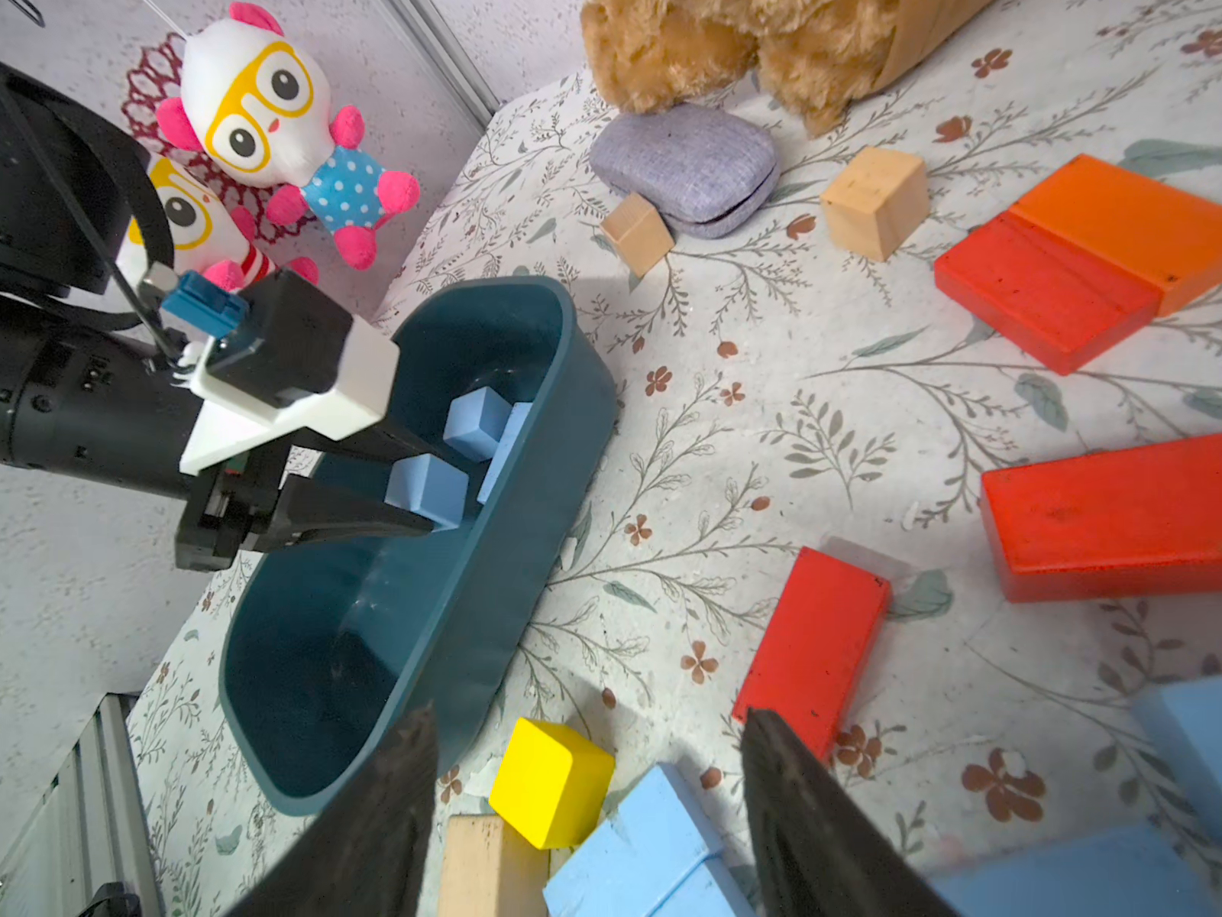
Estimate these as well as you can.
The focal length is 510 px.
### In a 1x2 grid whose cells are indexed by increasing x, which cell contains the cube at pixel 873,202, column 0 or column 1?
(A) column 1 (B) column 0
A

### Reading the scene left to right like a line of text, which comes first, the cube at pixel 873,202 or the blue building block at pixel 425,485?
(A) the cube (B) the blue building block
B

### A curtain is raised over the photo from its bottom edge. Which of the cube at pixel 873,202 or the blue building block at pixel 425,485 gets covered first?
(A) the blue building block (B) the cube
A

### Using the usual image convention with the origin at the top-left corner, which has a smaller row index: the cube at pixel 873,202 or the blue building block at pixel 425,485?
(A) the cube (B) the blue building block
A

